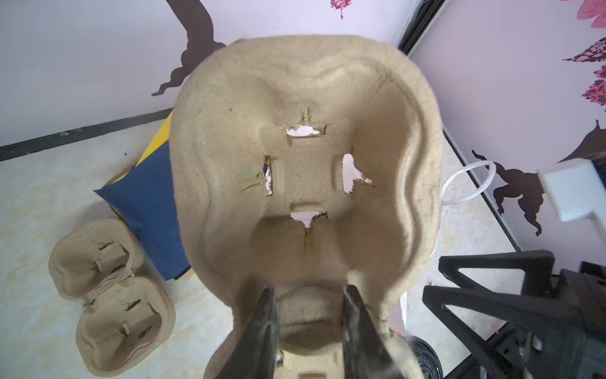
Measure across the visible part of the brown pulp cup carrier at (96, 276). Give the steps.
True size ≈ 21.0 cm
Opposite edges: (72, 231), (142, 359)
Size in the image = √((142 - 72)² + (359 - 231)²) = 146 px
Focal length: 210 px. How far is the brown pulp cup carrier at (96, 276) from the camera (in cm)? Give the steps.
Distance from the camera = focal length · true size / size in the image = 210 · 21.0 / 146 = 30.2 cm
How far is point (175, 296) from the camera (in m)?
0.383
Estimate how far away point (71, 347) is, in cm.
33.9
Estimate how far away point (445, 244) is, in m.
0.510
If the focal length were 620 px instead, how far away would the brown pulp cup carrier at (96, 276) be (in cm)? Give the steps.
Distance from the camera = focal length · true size / size in the image = 620 · 21.0 / 146 = 89.2 cm
